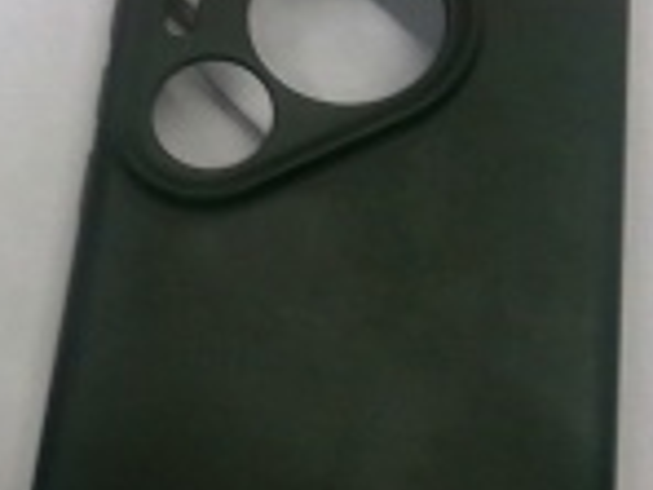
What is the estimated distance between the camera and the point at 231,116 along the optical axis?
0.508 ft

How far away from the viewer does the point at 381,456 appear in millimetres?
128

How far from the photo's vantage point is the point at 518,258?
140mm

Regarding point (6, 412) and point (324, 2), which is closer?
point (6, 412)

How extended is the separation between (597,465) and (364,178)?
51 mm

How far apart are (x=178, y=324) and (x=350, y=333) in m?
0.024

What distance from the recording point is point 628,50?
0.162m

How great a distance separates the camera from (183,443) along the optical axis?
0.127 meters

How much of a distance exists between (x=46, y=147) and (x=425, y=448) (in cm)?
7.6

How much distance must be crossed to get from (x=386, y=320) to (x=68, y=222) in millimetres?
52

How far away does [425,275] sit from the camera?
138 mm

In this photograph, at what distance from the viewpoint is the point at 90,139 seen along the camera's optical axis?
15.2 centimetres

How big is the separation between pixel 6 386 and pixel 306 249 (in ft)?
0.161

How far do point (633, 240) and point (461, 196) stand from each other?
0.029 m

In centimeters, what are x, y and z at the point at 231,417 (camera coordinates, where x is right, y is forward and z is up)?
(-1.3, 12.9, -2.4)

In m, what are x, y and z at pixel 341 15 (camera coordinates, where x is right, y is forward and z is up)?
(0.002, 0.162, 0.037)

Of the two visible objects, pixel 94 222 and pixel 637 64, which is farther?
pixel 637 64

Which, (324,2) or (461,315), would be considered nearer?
(461,315)

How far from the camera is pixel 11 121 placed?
153 millimetres

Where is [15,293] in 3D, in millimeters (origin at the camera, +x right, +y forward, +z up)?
(-48, 143, -7)

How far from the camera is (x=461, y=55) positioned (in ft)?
0.488
